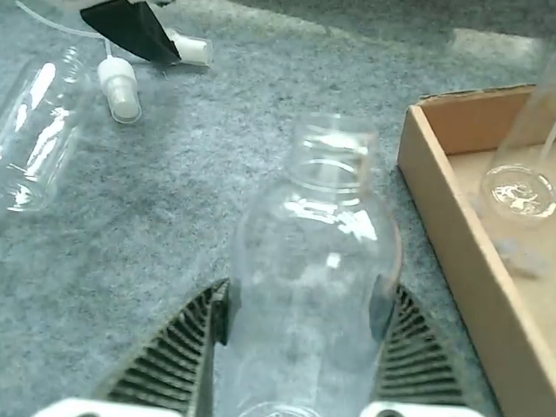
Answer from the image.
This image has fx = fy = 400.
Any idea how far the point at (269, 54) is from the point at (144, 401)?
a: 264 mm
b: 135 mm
a
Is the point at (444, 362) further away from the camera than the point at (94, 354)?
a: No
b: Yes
a
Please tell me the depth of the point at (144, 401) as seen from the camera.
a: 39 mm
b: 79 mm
b
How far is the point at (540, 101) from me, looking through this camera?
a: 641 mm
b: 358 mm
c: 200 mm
c
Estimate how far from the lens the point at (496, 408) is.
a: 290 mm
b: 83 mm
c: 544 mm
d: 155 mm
d
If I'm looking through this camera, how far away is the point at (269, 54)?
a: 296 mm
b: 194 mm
a
